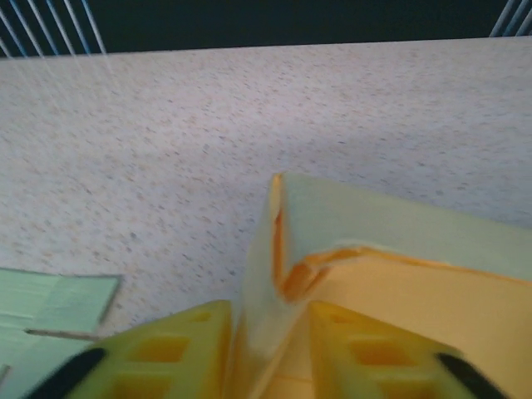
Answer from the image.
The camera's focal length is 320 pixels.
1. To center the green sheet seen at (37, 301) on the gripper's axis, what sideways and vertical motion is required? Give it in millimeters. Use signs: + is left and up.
[149, -78]
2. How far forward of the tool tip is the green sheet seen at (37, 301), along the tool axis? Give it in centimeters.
8.2
